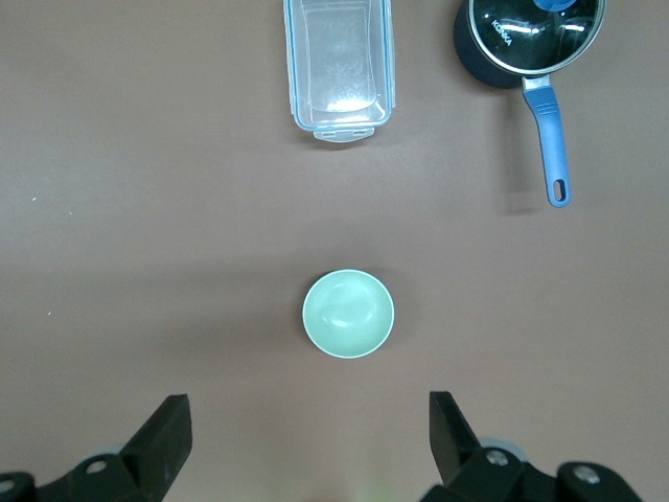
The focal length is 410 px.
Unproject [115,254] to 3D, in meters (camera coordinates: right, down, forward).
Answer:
(-0.348, 0.003, 0.632)

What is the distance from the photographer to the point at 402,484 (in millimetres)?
686

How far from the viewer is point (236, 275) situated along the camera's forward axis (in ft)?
2.091

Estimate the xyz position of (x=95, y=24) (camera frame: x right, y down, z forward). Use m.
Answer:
(-0.354, -0.334, 0.587)

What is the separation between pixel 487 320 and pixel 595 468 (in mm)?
582

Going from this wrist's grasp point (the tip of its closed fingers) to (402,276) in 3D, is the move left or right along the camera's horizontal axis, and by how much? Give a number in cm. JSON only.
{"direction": "right", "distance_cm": 11.4}

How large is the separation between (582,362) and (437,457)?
0.646 metres

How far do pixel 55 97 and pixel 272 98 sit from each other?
32.5cm

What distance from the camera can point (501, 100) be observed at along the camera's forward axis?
600 millimetres

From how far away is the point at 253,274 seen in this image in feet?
2.091

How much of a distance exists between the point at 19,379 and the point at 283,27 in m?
0.701

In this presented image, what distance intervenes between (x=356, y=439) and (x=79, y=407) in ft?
1.525

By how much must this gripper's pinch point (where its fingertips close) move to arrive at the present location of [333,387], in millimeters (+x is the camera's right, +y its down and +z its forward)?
(6, 161, 499)

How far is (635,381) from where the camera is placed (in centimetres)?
65.9

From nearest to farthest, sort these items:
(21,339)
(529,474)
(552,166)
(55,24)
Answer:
(529,474), (552,166), (55,24), (21,339)

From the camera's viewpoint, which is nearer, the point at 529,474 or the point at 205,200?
the point at 529,474

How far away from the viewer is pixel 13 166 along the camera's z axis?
2.011 ft

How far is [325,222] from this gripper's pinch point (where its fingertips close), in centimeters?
47.5

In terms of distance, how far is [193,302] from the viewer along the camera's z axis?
2.109ft

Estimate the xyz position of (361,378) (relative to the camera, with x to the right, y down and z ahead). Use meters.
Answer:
(0.039, 0.205, 0.661)

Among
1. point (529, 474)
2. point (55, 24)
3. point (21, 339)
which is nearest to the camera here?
point (529, 474)

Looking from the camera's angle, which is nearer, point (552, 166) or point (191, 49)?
point (552, 166)

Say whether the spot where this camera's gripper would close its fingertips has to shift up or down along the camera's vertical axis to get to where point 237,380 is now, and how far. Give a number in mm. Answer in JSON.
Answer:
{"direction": "down", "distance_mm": 149}

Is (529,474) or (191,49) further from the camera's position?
(191,49)

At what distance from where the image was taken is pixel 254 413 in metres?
0.669

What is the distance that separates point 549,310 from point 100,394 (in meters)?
0.745

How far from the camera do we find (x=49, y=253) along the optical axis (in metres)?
0.631
